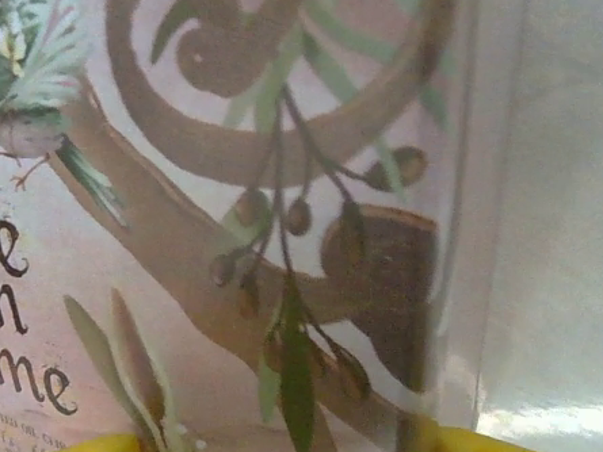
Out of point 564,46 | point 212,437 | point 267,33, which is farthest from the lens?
point 564,46

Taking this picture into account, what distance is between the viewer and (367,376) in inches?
2.79

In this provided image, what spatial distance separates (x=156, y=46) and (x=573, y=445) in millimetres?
145

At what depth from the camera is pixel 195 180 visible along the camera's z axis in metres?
0.073

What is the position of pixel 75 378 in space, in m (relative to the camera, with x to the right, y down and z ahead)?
(-0.042, 0.029, 0.096)

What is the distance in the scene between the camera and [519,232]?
0.439 feet

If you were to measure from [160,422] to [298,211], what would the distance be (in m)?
0.048

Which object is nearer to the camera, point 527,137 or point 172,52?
point 172,52

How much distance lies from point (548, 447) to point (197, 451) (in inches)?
4.23

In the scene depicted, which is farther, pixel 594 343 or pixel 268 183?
pixel 594 343

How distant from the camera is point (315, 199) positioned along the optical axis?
6.8 cm

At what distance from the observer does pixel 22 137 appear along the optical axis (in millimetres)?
84

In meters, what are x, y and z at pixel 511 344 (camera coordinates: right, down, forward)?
(0.056, 0.032, 0.143)

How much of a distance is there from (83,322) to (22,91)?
0.039m

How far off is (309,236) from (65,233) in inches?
1.71

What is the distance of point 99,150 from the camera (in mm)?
78

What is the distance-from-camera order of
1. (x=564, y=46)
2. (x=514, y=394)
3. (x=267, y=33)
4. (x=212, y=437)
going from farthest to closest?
(x=514, y=394), (x=564, y=46), (x=212, y=437), (x=267, y=33)

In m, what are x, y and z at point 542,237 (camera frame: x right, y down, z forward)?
(0.058, 0.003, 0.132)

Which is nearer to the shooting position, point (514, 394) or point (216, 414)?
point (216, 414)

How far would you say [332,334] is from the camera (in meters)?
0.071

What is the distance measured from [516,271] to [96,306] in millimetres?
102

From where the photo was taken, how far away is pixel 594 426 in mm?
140

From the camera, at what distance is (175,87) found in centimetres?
7.1
